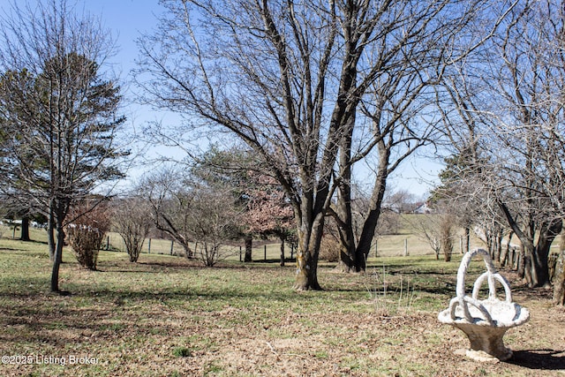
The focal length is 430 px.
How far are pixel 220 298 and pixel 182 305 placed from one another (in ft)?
3.02

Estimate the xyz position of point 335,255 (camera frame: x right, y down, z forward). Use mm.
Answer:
(2675, 3416, 22062)

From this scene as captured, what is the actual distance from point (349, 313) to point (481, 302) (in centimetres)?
265

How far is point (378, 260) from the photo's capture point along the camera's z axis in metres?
24.0

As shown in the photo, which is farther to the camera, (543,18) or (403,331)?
(543,18)

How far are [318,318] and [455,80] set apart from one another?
18.6 feet

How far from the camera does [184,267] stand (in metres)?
14.9

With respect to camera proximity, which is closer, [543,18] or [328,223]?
[543,18]

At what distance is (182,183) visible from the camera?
18719mm

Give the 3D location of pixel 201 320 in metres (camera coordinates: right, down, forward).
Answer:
(-1.19, 1.96, 6.41)

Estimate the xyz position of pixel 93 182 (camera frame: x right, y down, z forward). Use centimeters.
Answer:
(-376, -12, 860)

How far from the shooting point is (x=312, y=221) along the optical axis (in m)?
9.61

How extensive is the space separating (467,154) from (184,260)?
44.5 feet

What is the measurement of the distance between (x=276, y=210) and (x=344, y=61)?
1123 cm

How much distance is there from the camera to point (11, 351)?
15.5 ft

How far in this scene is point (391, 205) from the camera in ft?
69.5

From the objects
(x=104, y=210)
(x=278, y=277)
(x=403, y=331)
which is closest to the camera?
(x=403, y=331)

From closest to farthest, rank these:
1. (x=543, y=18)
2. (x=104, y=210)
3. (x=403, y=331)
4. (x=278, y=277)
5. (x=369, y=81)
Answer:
(x=403, y=331) → (x=543, y=18) → (x=369, y=81) → (x=278, y=277) → (x=104, y=210)

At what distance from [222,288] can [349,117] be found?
15.9ft

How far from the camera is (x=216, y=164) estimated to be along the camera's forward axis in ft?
30.0

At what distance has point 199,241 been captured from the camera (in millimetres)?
15852

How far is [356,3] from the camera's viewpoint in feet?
29.9

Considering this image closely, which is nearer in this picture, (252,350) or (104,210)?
(252,350)
